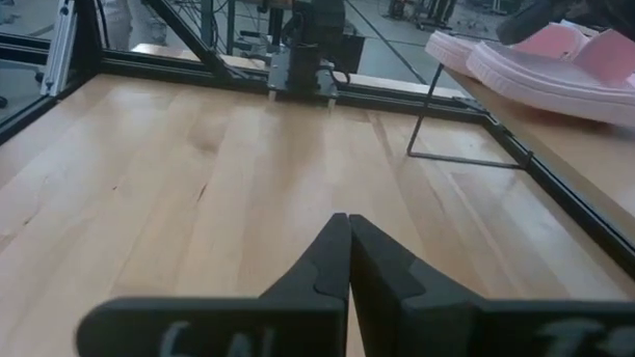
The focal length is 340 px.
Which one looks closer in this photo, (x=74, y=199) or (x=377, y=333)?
(x=377, y=333)

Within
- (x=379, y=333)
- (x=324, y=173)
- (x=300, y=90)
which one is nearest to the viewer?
(x=379, y=333)

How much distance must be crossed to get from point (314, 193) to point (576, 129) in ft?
0.885

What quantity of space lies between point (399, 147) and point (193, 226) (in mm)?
347

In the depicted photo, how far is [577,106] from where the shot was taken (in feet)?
0.953

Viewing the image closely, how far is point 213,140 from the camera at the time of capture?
1.534ft

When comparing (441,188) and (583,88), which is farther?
(441,188)

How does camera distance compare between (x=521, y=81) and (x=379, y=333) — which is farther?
(x=521, y=81)

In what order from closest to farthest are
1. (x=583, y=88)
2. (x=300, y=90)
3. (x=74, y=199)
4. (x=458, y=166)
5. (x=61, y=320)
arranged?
(x=61, y=320) < (x=583, y=88) < (x=74, y=199) < (x=458, y=166) < (x=300, y=90)

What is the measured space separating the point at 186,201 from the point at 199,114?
207 mm

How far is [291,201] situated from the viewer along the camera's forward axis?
390 millimetres

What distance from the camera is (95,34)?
54.6cm

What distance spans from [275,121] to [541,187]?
0.429m

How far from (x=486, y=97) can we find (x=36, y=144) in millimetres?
508

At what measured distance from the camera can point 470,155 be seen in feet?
1.877

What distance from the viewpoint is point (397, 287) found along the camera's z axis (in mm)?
62

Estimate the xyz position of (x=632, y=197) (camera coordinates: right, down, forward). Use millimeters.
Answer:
(206, 13, 220)

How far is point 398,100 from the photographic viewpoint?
0.663 m

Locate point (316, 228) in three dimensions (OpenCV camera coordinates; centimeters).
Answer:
(-0.1, 5.3, 36.0)

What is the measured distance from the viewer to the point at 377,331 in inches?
2.87

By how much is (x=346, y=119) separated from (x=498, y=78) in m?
0.322

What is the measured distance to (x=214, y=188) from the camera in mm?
385

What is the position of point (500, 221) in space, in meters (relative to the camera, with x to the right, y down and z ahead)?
(0.233, 0.055, 0.431)
